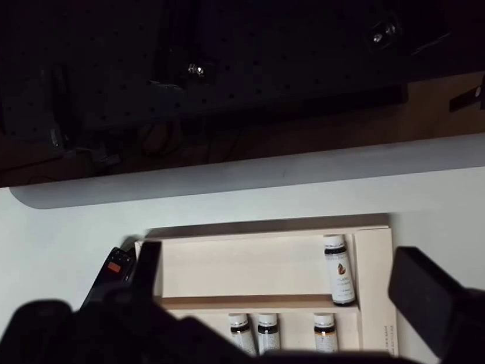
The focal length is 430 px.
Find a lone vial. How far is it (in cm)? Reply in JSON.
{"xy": [340, 273], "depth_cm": 46.3}
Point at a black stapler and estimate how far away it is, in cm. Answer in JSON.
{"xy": [110, 273], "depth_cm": 52.0}
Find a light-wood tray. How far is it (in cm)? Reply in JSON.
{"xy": [243, 267], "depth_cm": 51.0}
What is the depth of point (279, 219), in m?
0.498
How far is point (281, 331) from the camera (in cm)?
50.8
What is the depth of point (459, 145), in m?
0.448
